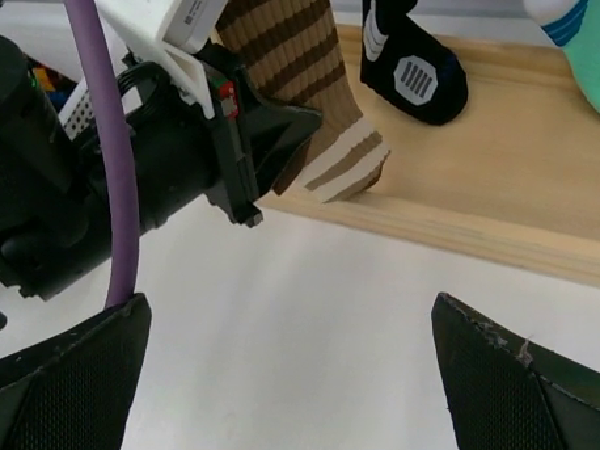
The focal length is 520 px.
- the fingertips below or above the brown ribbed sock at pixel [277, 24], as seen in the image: Below
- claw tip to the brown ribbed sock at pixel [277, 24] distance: 7.3 inches
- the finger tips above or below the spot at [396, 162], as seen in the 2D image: Below
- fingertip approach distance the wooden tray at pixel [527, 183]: 11.3 inches
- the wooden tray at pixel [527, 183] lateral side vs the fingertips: Right
